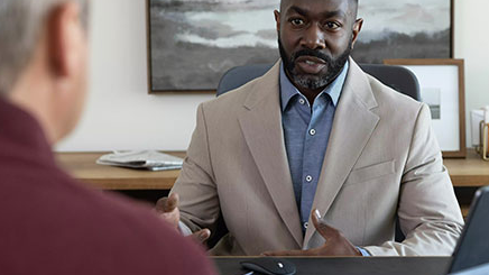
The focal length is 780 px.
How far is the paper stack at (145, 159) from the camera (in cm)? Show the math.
Endpoints: (101, 155), (183, 163)
Actual span ≈ 28.1 cm
Span in the image = √((183 - 101)² + (163 - 155)²) = 82 px
Depth = focal length × actual span / span in the image = 780 × 28.1 / 82 = 267.3 cm
